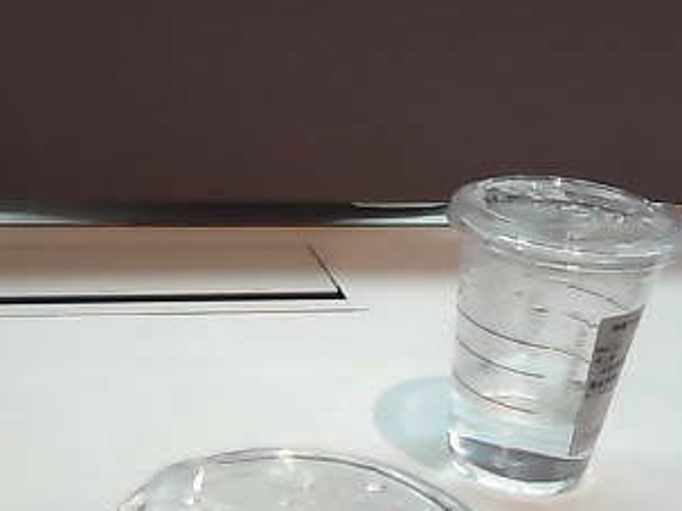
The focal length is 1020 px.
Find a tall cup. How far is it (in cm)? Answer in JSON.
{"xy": [561, 262], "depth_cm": 40.3}
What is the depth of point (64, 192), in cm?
72.1
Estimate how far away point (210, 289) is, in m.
0.653
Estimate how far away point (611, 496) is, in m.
0.463
